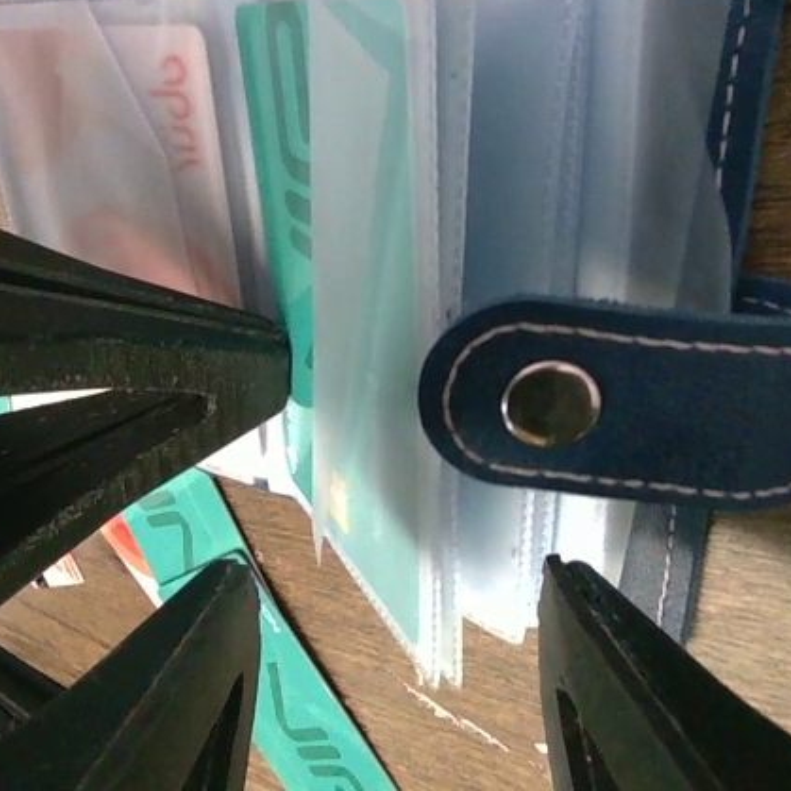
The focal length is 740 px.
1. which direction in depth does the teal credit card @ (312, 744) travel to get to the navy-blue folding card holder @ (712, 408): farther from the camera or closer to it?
closer
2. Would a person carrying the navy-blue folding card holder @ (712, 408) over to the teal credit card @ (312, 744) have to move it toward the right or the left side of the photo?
left
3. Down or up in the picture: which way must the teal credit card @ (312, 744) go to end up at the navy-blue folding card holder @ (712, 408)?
up
